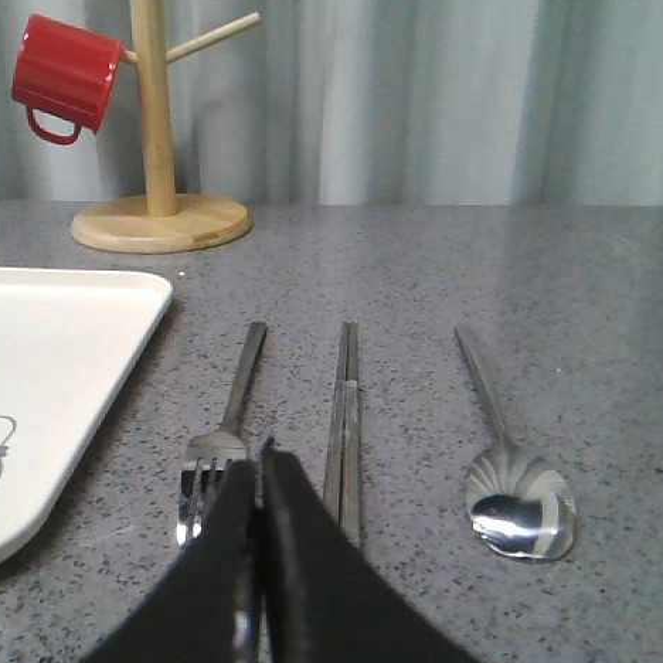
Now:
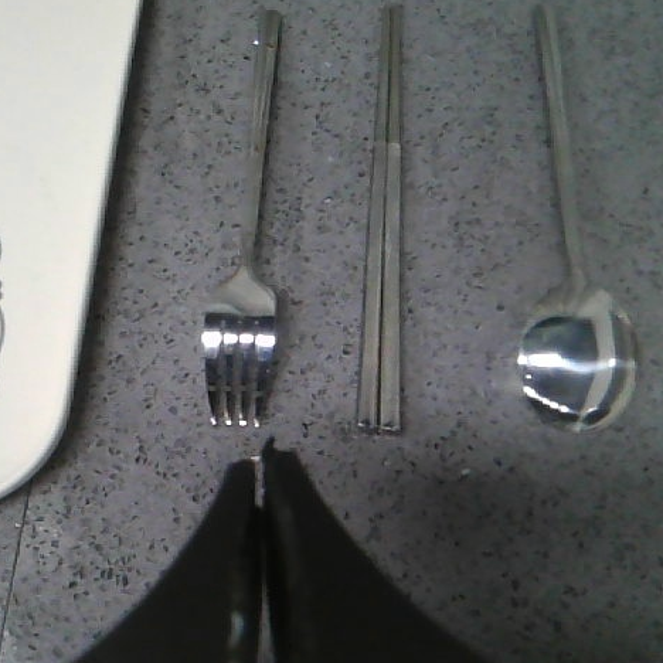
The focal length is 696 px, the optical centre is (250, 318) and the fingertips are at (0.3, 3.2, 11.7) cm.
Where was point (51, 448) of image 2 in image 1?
[17, 544]
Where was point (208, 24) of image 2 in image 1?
[212, 328]
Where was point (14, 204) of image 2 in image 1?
[35, 405]
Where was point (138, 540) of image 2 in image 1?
[86, 633]
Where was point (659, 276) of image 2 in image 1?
[583, 465]
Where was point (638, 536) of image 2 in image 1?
[606, 642]
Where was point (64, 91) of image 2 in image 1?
[94, 351]
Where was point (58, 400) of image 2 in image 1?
[33, 510]
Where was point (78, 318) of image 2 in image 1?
[67, 465]
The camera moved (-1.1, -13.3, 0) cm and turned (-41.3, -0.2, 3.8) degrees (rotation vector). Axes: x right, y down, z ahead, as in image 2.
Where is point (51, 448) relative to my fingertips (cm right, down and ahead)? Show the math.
In image 1: (17, 544)
Lens distortion: small
Corrected for the turn = (17, 544) rotated by (41.3, 0.2, -3.8) degrees = (12, 35)
Disparity in y = 35 − 448 = -413 px
Pixels from centre = 35 − 318 = -283 px
Depth = (focal length × move down − pixels from centre × move ahead) / disparity = (696 × (-13.3) − (-283) × 0) / (-413) = (-9256.8 − 0) / (-413) = -9256.8 / (-413) = 22.4 cm
Right of the camera = (x − centre x) × depth / focal length = (51 − 250) × 22.4 / 696 = -6.4 cm
Down from the camera = (y − centre y) × depth / focal length = (448 − 318) × 22.4 / 696 = 4.2 cm
Offset = (right, down, depth) − fingertips = (-6.4, 4.2, 22.4) − (0.3, 3.2, 11.7) = (-6.7, 1.0, 10.7) cm
Would closing now pinch that exact spot? no
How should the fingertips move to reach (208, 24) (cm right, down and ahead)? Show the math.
In image 1: (212, 328)
Lens distortion: small
Corrected for the turn = (212, 328) rotated by (41.3, 0.2, -3.8) degrees = (183, -271)
Disparity in y = -271 − 24 = -295 px
Pixels from centre = -271 − 318 = -589 px
Depth = (focal length × move down − pixels from centre × move ahead) / disparity = (696 × (-13.3) − (-589) × 0) / (-295) = (-9256.8 − 0) / (-295) = -9256.8 / (-295) = 31.4 cm
Right of the camera ≈ -1.9 cm
Down from the camera ≈ -13.1 cm
Offset = (right, down, depth) − fingertips = (-1.9, -13.1, 31.4) − (0.3, 3.2, 11.7) = (-2.2, -16.3, 19.7) cm
Would closing now pinch that exact spot? no
